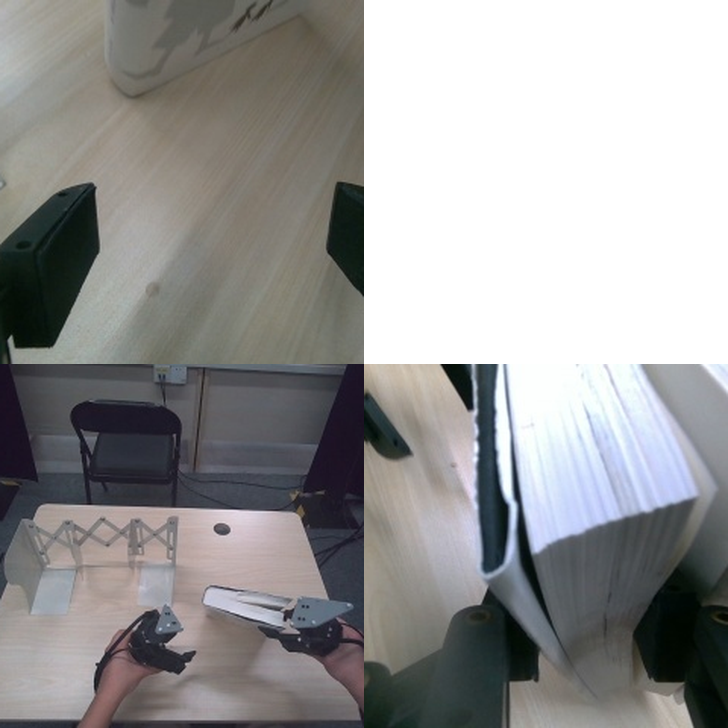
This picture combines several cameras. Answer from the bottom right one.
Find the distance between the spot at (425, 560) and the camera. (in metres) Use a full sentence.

Seen from the camera, the spot at (425, 560) lies at a depth of 0.237 m.

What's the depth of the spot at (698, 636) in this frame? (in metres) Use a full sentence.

The z-distance from the camera to the spot at (698, 636) is 0.069 m.

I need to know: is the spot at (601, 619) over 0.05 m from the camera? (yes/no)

yes

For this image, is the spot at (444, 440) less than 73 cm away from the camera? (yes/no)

yes

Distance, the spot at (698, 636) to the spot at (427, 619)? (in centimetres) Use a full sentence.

The spot at (427, 619) lies at a distance from the spot at (698, 636) of about 18.7 cm.

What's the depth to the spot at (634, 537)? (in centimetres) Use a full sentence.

Seen from the camera, the spot at (634, 537) lies at a depth of 5.5 cm.

